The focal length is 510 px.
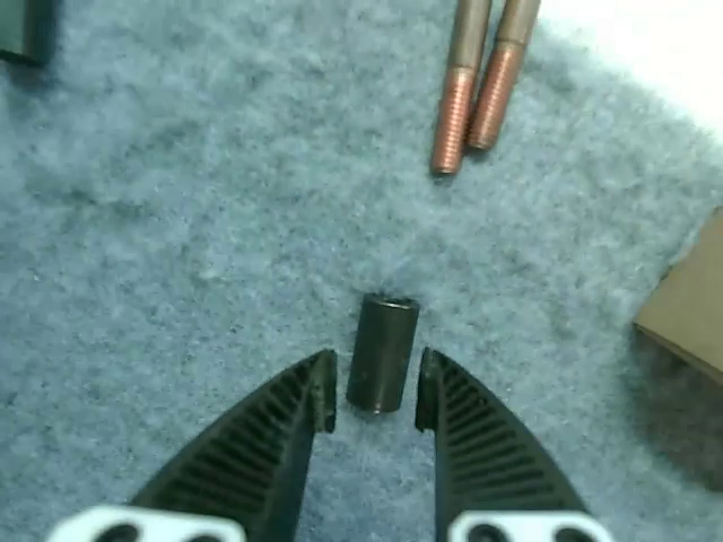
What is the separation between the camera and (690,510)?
172 mm

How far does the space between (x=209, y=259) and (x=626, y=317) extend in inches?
5.25

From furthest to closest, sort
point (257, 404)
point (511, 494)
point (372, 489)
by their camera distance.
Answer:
1. point (372, 489)
2. point (257, 404)
3. point (511, 494)

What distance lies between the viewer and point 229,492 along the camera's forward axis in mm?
81

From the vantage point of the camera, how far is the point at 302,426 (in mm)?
105

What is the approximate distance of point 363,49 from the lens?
0.151 m

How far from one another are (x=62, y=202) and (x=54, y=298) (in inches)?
1.23

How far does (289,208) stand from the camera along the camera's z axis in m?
0.159

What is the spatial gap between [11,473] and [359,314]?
134 mm

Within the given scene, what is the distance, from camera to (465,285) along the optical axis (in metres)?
0.162

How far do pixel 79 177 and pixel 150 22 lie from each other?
52 millimetres

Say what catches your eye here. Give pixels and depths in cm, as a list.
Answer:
- dark sleeve (383, 350): 15.0 cm
- grey carpet (171, 226): 16.1 cm
- cardboard box (690, 312): 13.9 cm

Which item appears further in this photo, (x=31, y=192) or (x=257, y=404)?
(x=31, y=192)

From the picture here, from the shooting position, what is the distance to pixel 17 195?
0.160 m

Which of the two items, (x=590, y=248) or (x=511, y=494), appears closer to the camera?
(x=511, y=494)

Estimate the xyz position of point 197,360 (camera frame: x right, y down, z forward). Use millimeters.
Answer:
(-58, 29, 167)

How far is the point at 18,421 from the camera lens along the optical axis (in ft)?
0.564

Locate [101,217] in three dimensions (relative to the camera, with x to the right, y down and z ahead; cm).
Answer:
(-8.6, -1.7, 16.0)
